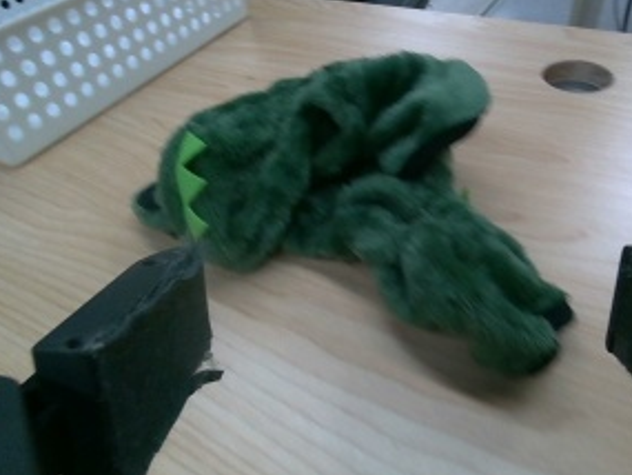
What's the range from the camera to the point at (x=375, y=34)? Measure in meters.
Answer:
0.427m.
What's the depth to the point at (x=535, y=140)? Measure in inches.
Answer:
11.2in.
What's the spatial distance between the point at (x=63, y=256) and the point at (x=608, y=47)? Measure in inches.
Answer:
16.0in.
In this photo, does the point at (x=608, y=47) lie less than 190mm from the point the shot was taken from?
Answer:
No.
